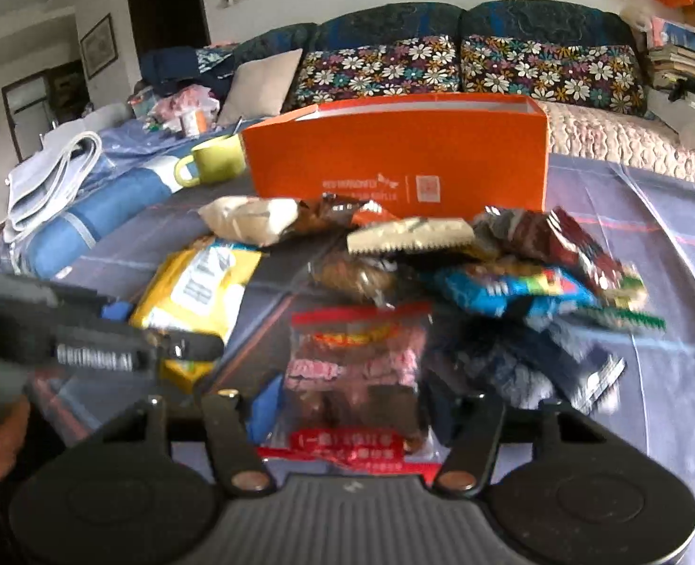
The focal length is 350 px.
In this photo, of point (594,327) and point (541,412), the more distant one is point (594,327).
Point (415,26) sits 125 centimetres from the camera.
Point (537,117) lies at a distance from point (340,328) of about 21 centimetres.
The camera's distance to point (340,328) comes out to 15 centimetres.
In this image, the depth of point (392,73) is roughly 127 centimetres.
Going straight from point (541,412) to point (392,73) covers 149 centimetres.
